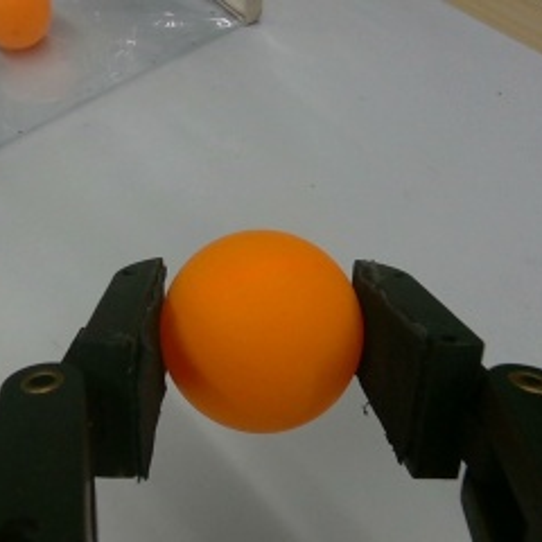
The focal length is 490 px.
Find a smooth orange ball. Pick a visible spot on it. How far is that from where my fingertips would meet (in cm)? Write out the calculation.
Where the fingertips would meet: at (257, 298), depth ≈ 11.2 cm
Smooth orange ball: at (260, 324), depth ≈ 7.7 cm
Forward = object depth - fingertip depth = 7.7 - 11.2 = -3.5 cm
Right of the fingertips ≈ -0.2 cm
Down from the fingertips ≈ 0.2 cm
Distance = √(forward² + right² + down²) = √((-3.5)² + (-0.2)² + 0.2²) = 3.5 cm
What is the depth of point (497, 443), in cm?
6.2
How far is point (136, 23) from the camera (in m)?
0.28
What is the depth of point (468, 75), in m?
0.26
